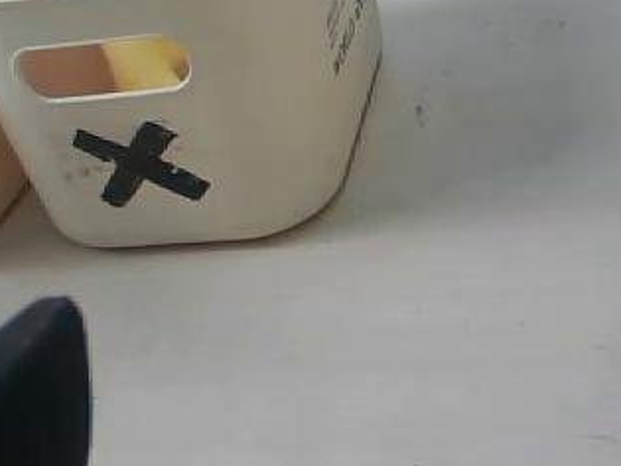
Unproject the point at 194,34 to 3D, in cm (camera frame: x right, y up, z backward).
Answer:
(-4.7, 8.0, -38.8)

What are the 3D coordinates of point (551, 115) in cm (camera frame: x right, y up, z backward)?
(12.6, 6.1, -49.8)

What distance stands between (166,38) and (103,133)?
6.3 centimetres

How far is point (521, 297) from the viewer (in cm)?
39.9

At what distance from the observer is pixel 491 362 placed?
1.233 ft

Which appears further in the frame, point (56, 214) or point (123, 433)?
point (56, 214)

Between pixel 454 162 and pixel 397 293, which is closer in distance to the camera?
pixel 397 293

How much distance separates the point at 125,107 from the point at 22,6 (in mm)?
59

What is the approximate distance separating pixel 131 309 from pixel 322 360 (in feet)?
0.331

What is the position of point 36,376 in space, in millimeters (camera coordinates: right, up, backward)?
(-28, -14, -105)

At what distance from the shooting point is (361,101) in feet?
1.710

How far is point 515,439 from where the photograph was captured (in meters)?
0.346

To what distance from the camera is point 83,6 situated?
1.266ft

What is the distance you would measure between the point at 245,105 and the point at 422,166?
113 mm

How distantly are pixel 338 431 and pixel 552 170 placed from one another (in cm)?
17.4

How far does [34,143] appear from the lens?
447mm

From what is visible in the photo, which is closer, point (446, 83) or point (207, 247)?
point (207, 247)

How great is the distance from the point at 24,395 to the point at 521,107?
17.34 inches

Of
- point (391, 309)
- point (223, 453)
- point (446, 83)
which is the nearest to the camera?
point (223, 453)

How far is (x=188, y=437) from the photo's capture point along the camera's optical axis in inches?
15.03

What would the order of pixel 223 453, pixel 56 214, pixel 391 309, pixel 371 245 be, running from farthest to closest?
pixel 56 214, pixel 371 245, pixel 391 309, pixel 223 453

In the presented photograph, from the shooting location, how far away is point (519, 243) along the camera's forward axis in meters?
0.425

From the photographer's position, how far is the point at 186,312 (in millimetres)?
439
